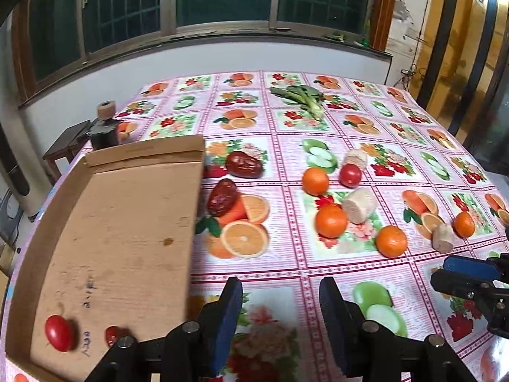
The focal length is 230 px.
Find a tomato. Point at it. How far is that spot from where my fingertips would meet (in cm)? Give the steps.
Where the fingertips would meet: pixel (279, 284), depth: about 13.1 cm
Tomato: pixel (350, 174), depth: about 27.0 cm
Forward = object depth - fingertip depth = 27.0 - 13.1 = 13.9 cm
Right of the fingertips: about 8.7 cm
Down from the fingertips: about -9.6 cm
Straight-line distance = sqrt(forward^2 + right^2 + down^2) = sqrt(13.9^2 + 8.7^2 + (-9.6)^2) = 19.0 cm
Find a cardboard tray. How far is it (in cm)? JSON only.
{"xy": [107, 258], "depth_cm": 18.1}
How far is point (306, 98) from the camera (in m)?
0.42
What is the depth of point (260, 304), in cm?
18.0
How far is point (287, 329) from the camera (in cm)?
16.9
